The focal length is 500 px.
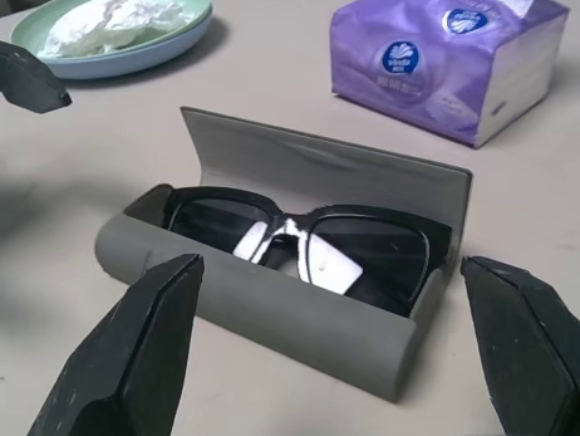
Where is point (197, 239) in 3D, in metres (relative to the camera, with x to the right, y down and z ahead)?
(-0.044, 0.010, 0.237)

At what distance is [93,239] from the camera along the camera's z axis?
0.879 feet

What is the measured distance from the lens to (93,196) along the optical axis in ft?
0.981

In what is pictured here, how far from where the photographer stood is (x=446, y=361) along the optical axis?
19.5 cm

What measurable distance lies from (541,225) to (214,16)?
419 millimetres

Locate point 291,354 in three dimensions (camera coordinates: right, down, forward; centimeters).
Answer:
(0.1, 5.5, 20.0)

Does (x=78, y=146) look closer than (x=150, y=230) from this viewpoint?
No

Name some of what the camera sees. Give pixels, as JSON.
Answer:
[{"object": "grey glasses case", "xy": [264, 300]}]

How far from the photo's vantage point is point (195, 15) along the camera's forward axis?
0.481 metres

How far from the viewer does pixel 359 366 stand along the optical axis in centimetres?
18.1

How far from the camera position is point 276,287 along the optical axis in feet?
0.647

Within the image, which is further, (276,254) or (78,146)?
(78,146)

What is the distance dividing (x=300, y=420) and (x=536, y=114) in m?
0.263

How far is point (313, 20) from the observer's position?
0.507m

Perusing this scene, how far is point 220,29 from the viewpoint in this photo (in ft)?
1.672

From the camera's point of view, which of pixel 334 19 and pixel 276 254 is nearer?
pixel 276 254

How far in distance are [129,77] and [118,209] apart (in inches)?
7.61

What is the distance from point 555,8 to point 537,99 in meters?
0.057
